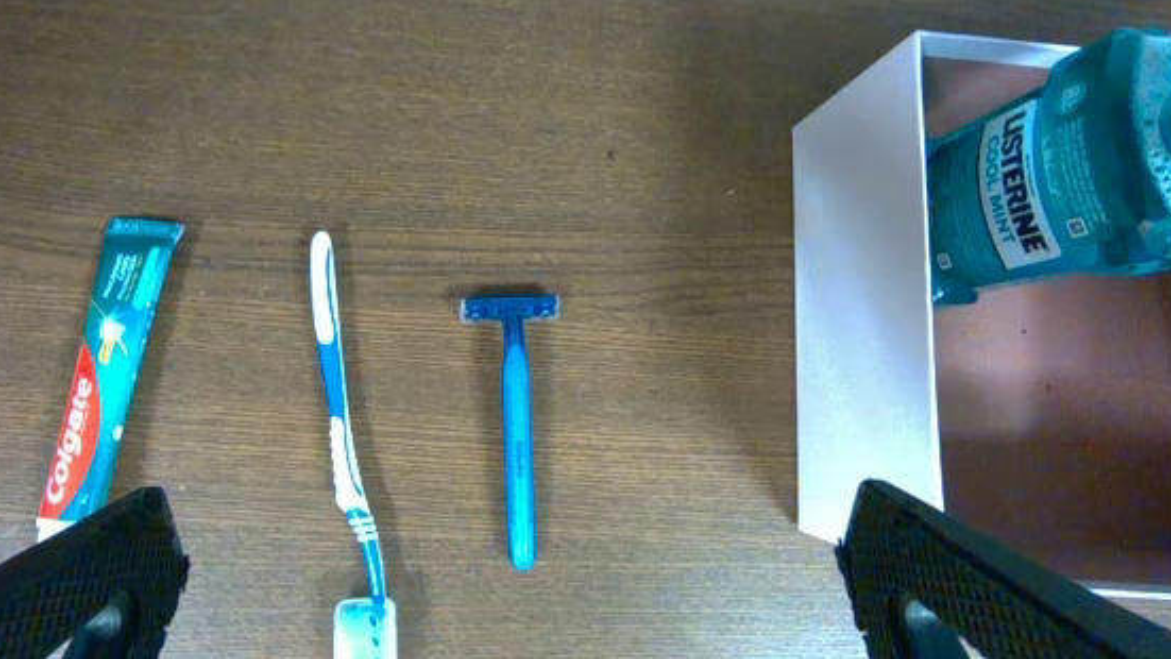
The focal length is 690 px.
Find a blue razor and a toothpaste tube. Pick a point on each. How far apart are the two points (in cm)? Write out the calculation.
Blue razor: pixel (508, 309), depth ≈ 29.9 cm
Toothpaste tube: pixel (141, 241), depth ≈ 29.0 cm
Difference in the image plane ≈ 15.8 cm
Depth difference = 29.9 - 29.0 = 0.9 cm
Distance = √(difference in the image plane² + depth difference²) = √(15.8² + 0.9²) = 15.8 cm
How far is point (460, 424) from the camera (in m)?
0.298
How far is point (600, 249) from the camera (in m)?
0.318
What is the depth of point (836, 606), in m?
0.299
